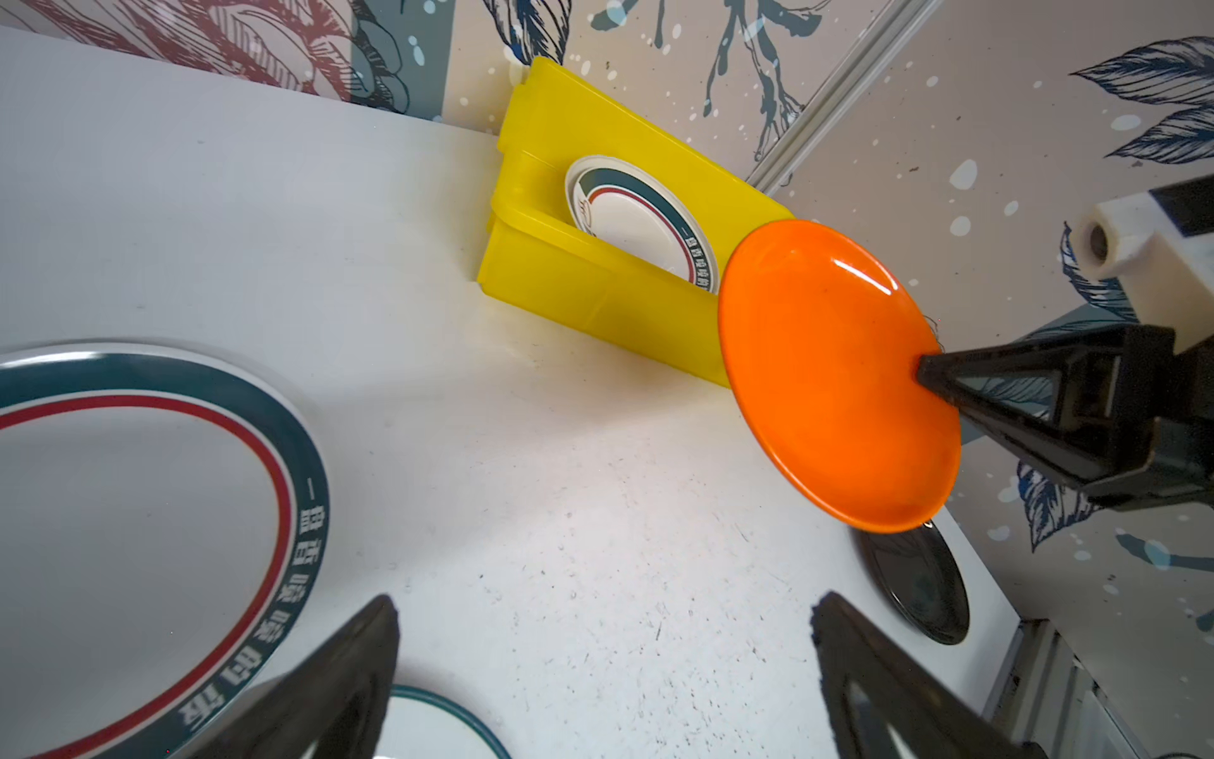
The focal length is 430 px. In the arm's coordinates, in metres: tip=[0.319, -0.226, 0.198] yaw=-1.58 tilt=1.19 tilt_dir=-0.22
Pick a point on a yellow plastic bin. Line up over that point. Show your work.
Yellow plastic bin: pixel (550, 270)
Spot straight below the gripper: (431, 686)
Gap right in the picture ≈ 0.019 m
Gap up in the picture ≈ 0.249 m
Picture right, in the arm's axes = (cos(yaw), sin(yaw)) = (cos(-1.58), sin(-1.58)) = (-0.009, -1.000)
Picture up, in the arm's axes = (-sin(yaw), cos(yaw)) = (1.000, -0.009)
Move = gap right × picture right + gap up × picture up = 0.019 × (-0.009, -1.000) + 0.249 × (1.000, -0.009) = (0.249, -0.021) m
Goal = tip + move = (0.319, -0.226) + (0.249, -0.021) = (0.568, -0.247) m
Length of the move = √(0.249² + (-0.021)²) = 0.250 m
Lined up to begin with (within 0.02 m)? 0.250 ≥ 0.02, so no
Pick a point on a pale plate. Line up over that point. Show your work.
Pale plate: pixel (621, 207)
Spot straight below the gripper: (431, 686)
Gap right in the picture ≈ 0.097 m
Gap up in the picture ≈ 0.412 m
Picture right, in the arm's axes = (cos(yaw), sin(yaw)) = (cos(-1.58), sin(-1.58)) = (-0.009, -1.000)
Picture up, in the arm's axes = (-sin(yaw), cos(yaw)) = (1.000, -0.009)
Move = gap right × picture right + gap up × picture up = 0.097 × (-0.009, -1.000) + 0.412 × (1.000, -0.009) = (0.411, -0.101) m
Goal = tip + move = (0.319, -0.226) + (0.411, -0.101) = (0.730, -0.327) m
Length of the move = √(0.411² + (-0.101)²) = 0.423 m
Lined up to begin with (within 0.02 m)? 0.423 ≥ 0.02, so no
